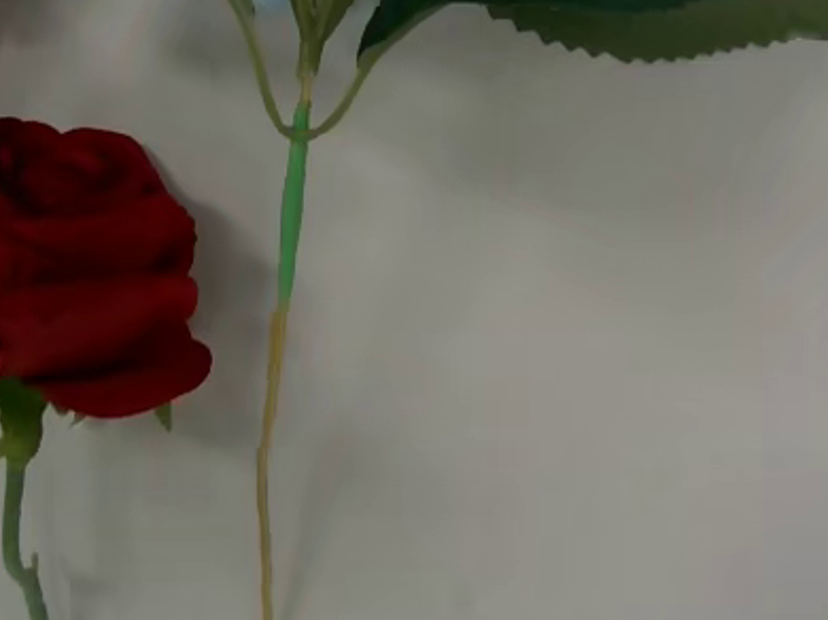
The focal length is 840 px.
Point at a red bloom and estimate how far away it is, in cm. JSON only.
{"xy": [81, 272], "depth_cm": 18.9}
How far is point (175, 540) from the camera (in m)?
0.261
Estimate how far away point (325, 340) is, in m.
0.233
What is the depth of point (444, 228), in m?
0.217
